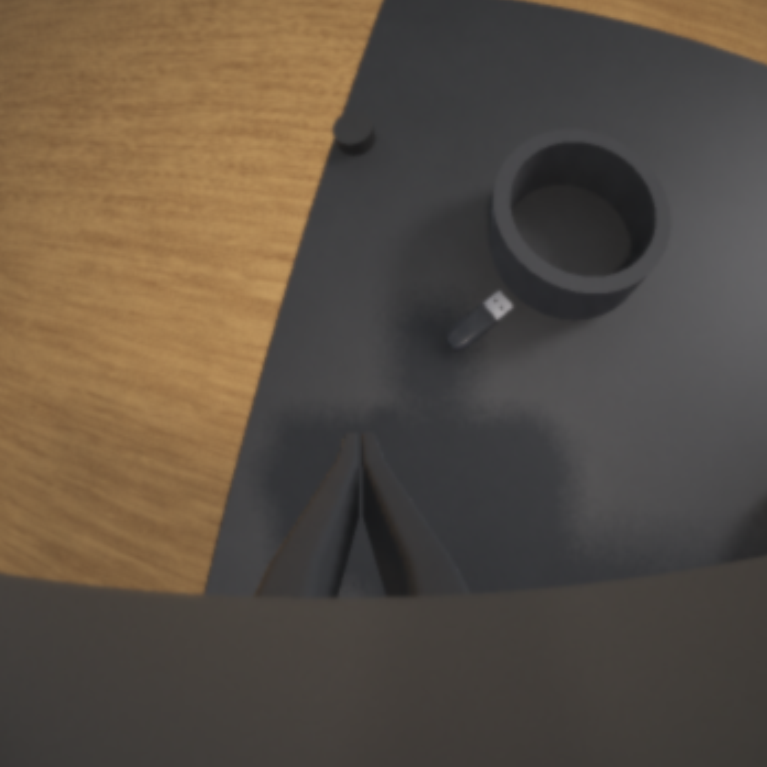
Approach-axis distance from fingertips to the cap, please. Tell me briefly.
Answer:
Around 18.2cm to go.
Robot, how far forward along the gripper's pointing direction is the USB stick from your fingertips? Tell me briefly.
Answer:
The USB stick: 13.3cm.
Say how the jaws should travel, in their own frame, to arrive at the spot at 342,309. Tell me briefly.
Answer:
0.9cm to the left, 3.3cm up and 15.7cm forward.
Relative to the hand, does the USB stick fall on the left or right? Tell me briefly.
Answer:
Right.
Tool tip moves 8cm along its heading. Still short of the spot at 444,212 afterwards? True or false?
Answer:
True
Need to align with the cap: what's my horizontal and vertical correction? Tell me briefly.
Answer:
Go 0.3cm to the left and 14.0cm up.
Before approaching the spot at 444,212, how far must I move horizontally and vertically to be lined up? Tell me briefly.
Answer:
Translate 5.0cm to the right and 9.0cm up.
